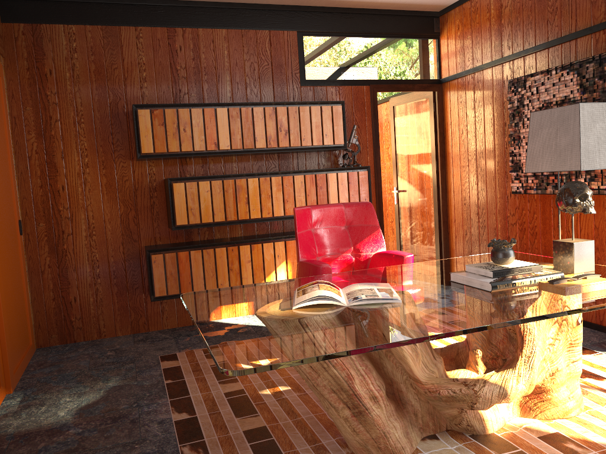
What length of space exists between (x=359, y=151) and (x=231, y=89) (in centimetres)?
118

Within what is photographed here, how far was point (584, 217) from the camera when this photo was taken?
3.52 m

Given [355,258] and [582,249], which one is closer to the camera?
[582,249]

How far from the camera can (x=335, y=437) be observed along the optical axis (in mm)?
2278

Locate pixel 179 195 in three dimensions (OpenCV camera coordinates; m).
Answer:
(-0.92, -0.23, 3.88)

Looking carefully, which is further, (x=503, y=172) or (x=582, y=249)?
(x=503, y=172)

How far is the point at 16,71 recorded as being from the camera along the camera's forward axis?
377 centimetres

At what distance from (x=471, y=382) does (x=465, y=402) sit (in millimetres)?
103

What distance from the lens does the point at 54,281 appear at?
394 cm

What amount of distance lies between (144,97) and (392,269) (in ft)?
8.16

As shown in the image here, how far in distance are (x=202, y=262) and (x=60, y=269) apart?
1.06 m

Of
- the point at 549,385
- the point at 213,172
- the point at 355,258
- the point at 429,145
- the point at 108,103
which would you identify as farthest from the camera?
the point at 429,145

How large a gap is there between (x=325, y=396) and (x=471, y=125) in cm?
327

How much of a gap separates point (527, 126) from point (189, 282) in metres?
2.75

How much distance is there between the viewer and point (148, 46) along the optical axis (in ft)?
13.3

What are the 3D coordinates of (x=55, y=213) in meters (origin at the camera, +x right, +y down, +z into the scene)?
(-1.84, -0.10, 3.91)

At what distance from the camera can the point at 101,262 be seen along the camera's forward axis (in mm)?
4040

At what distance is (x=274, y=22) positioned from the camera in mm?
4350

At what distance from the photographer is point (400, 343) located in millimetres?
1562

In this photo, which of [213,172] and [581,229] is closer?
[581,229]

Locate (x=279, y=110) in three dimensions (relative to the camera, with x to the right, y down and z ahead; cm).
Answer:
(-19, -91, 409)

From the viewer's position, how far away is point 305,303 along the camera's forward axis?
203 centimetres

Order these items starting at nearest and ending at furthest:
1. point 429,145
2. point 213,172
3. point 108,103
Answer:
point 108,103
point 213,172
point 429,145
